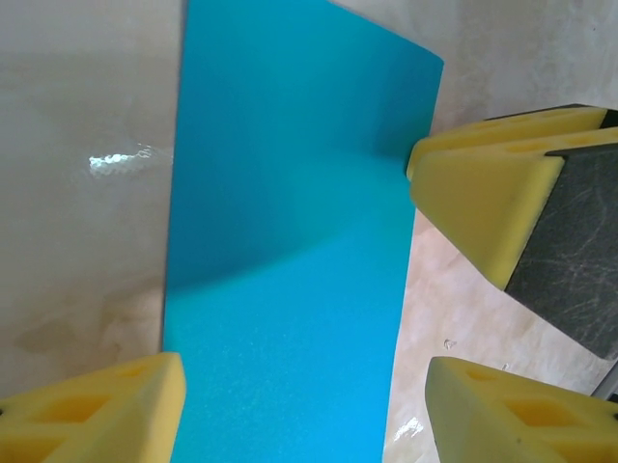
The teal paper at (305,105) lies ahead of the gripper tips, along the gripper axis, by 46 mm.
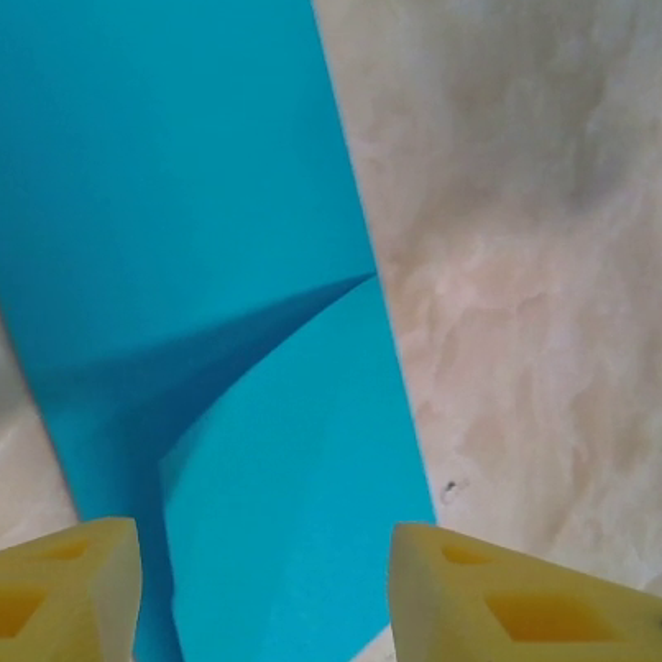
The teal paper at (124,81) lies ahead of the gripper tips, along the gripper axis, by 66 mm.
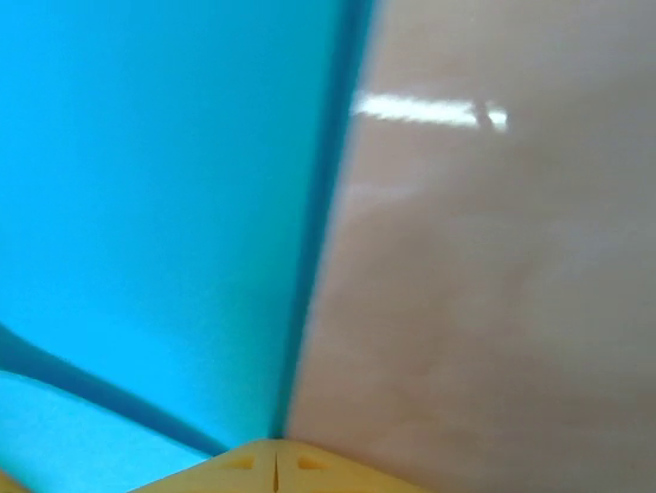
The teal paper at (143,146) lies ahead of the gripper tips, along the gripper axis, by 13 mm.
